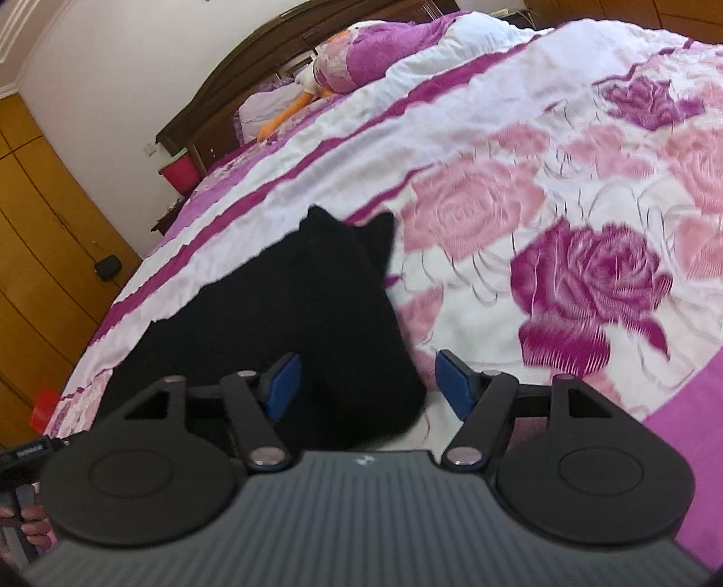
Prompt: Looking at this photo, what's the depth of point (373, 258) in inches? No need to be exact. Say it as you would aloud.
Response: Nine inches.

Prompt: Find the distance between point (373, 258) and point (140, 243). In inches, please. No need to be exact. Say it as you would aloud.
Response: One hundred fourteen inches.

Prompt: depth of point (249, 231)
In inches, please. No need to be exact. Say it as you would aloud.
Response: Eighteen inches.

